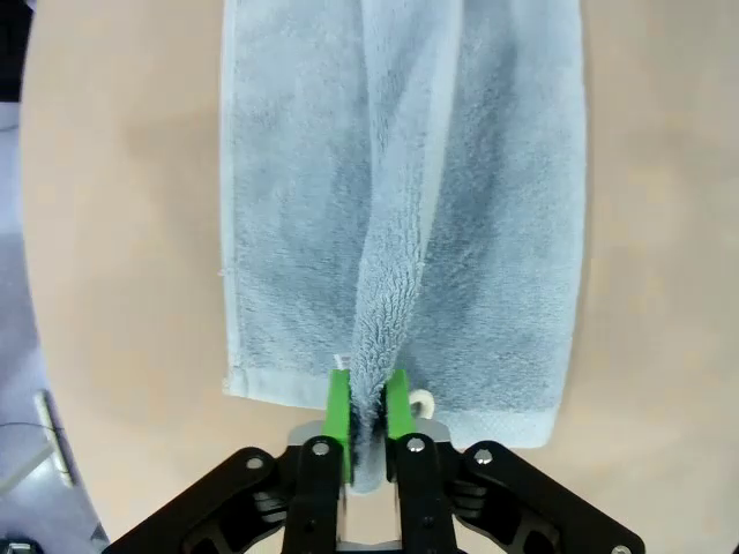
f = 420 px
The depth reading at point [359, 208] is 184 mm.
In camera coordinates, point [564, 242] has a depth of 178 mm.
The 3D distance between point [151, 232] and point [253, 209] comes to 60 mm.
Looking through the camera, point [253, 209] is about 189 mm away.
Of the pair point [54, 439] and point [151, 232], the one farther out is point [54, 439].
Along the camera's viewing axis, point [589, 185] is 174 mm out.
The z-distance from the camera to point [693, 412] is 197 mm.
